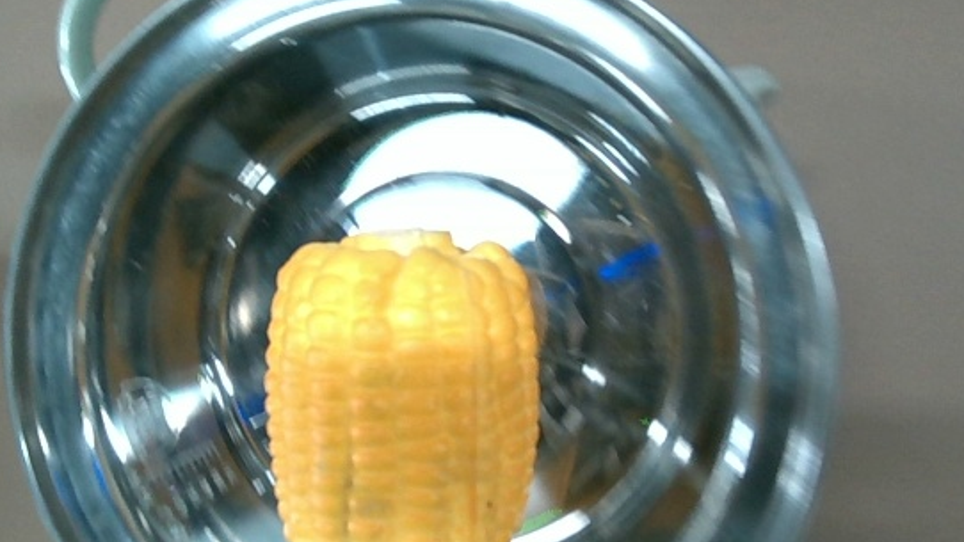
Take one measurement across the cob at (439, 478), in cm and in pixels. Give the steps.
Actual size ≈ 4.9 cm
Edges: (274, 478), (532, 478)
Size in pixels = 532 - 274 = 258 px
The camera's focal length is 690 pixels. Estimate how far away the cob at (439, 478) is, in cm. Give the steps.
Distance = focal length × actual size / size in pixels = 690 × 4.9 / 258 = 13.1 cm
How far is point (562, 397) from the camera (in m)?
0.297
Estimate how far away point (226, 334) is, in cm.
28.9
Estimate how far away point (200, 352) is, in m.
0.277
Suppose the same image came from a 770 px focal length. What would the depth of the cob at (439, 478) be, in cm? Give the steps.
Distance = focal length × actual size / size in pixels = 770 × 4.9 / 258 = 14.6 cm
